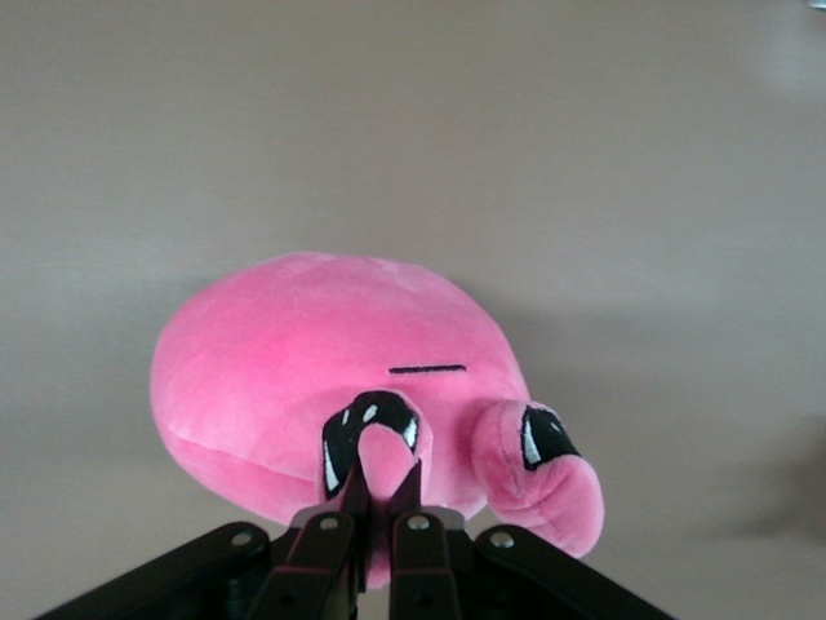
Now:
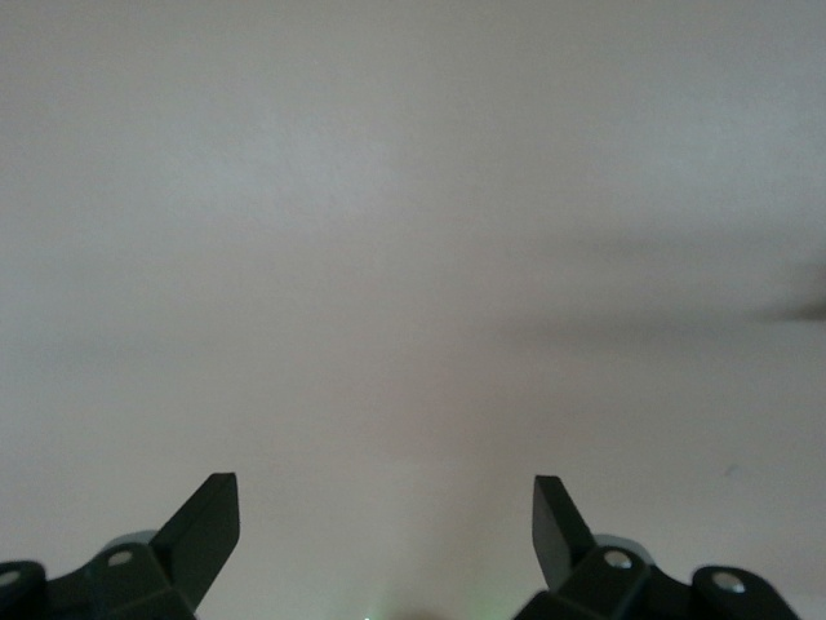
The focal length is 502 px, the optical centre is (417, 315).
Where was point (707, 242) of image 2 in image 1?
[636, 438]
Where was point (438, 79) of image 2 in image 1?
[275, 208]
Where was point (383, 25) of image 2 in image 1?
[198, 128]
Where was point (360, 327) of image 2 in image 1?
hidden
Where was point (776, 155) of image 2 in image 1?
[705, 332]
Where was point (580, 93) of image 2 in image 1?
[471, 242]
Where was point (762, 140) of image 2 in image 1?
[689, 313]
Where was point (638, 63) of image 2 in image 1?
[543, 211]
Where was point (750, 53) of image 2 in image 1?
[668, 212]
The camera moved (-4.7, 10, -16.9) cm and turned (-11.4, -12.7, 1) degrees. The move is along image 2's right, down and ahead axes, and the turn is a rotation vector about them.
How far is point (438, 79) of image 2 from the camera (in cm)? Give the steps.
In image 1: (275, 208)
Lens distortion: small
Corrected for the turn = (275, 208) rotated by (11.4, 12.7, -1) degrees = (382, 105)
Shift in x = 382 - 438 = -56 px
Pixels from centre = 382 - 417 = -35 px
Depth = (focal length · move right - pixels from centre · move ahead) / shift = (502 · (-4.7) - (-35) · (-16.9)) / (-56) = (-2359.4 - 591.5) / (-56) = -2950.9 / (-56) = 52.7 cm
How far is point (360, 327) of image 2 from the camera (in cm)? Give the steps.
In image 1: hidden, so can't triangulate
Depth ≈ 59.8 cm
